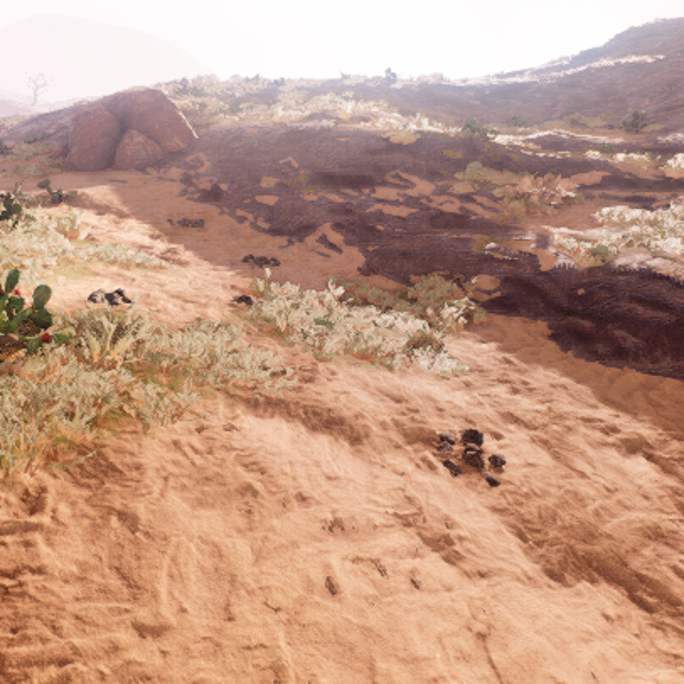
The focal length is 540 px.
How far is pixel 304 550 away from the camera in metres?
2.46

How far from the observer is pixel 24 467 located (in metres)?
2.41

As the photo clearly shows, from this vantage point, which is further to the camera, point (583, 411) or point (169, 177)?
point (169, 177)

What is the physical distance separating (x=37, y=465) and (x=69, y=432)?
38 centimetres

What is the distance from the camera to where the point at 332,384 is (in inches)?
177

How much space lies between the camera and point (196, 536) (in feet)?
7.68

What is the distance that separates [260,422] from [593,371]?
13.3ft

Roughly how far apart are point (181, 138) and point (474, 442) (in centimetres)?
1465

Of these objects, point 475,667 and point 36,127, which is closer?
point 475,667

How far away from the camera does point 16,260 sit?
18.4 feet

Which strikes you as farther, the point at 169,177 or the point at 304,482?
the point at 169,177

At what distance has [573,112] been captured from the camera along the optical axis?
2059 cm

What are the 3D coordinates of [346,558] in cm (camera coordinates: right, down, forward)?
(1, 93, 249)

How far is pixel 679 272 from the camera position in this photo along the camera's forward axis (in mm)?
7044

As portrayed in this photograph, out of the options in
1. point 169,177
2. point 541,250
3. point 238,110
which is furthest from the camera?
point 238,110

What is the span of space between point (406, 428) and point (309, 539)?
156 cm

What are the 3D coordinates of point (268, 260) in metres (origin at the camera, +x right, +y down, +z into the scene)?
(-1.23, -1.38, 8.79)

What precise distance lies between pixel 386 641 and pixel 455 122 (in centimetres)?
2254

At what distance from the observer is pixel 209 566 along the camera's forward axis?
224 centimetres

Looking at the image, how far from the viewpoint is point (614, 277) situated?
723 cm

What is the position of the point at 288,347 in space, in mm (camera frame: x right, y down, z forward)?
(-522, 39, 5192)

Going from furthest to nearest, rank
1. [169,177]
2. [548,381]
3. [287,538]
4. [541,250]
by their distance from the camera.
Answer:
[169,177] > [541,250] > [548,381] > [287,538]

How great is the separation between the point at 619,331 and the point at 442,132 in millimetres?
9128
